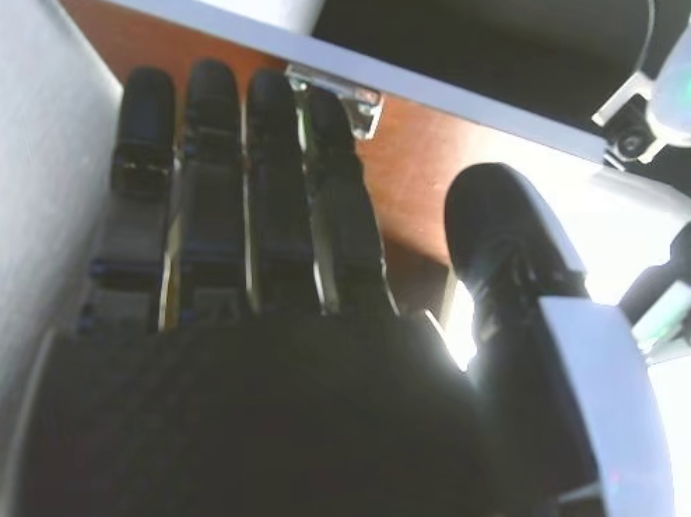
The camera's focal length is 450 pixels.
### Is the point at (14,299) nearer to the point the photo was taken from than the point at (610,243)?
Yes

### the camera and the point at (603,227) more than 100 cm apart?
No

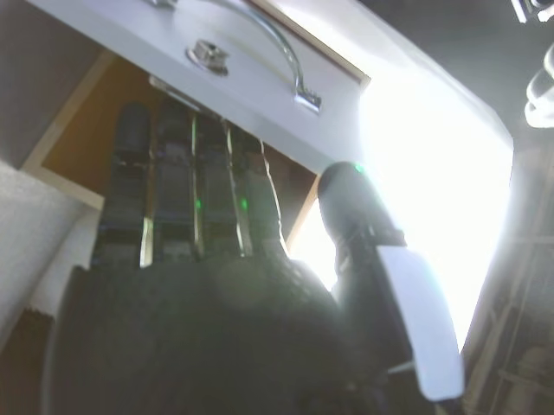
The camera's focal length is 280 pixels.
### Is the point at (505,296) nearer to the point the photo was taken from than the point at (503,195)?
No

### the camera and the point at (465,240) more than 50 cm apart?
Yes

